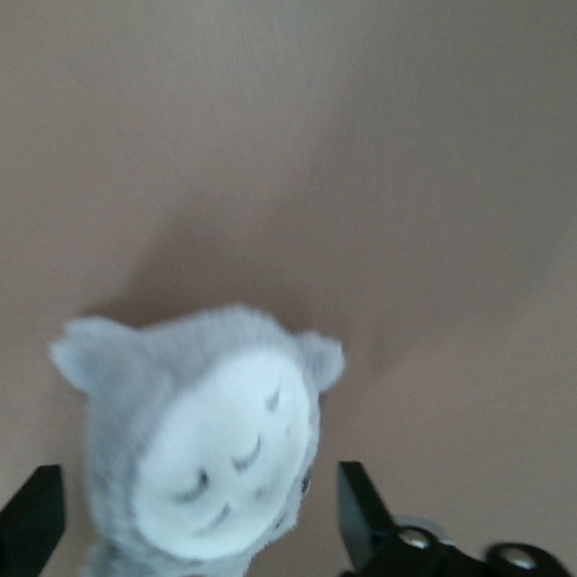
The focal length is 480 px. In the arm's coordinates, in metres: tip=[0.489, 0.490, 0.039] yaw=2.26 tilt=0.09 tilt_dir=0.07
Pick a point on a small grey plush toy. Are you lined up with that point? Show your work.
Small grey plush toy: pixel (203, 423)
Spot straight below the gripper: (201, 472)
Offset right in the image ≈ 0.003 m
Offset up in the image ≈ 0.026 m
Image right, in the arm's axes = (cos(yaw), sin(yaw)) = (cos(2.26), sin(2.26)) = (-0.636, 0.772)
Image up, in the arm's axes = (-sin(yaw), cos(yaw)) = (-0.772, -0.636)
Move = offset right · image right + offset up · image up = 0.003 · (-0.636, 0.772) + 0.026 · (-0.772, -0.636) = (-0.022, -0.014) m
Goal = tip + move = (0.489, 0.490) + (-0.022, -0.014) = (0.467, 0.476) m
Length of the move = √((-0.022)² + (-0.014)²) = 0.026 m
Lined up (within 0.02 m)? 0.026 ≥ 0.02, so no
